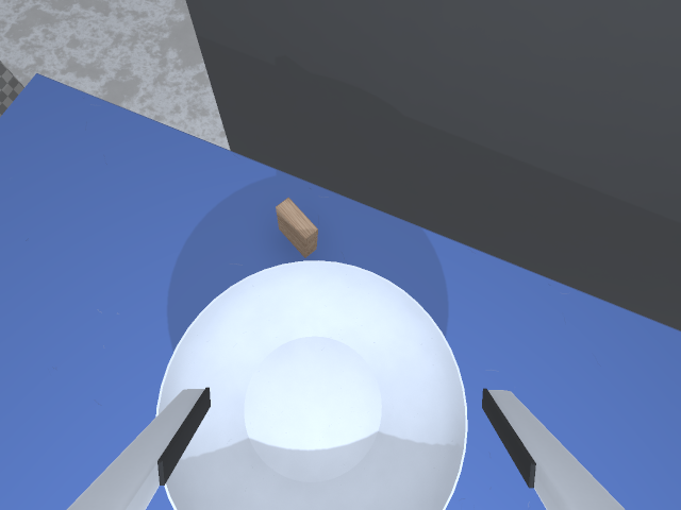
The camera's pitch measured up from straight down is 19 deg.
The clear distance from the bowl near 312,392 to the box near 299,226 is 3 centimeters.
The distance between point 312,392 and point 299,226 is 16 centimeters.
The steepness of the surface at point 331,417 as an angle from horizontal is 0 deg.
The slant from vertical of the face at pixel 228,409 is 47 deg.
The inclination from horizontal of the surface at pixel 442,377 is 67 deg.
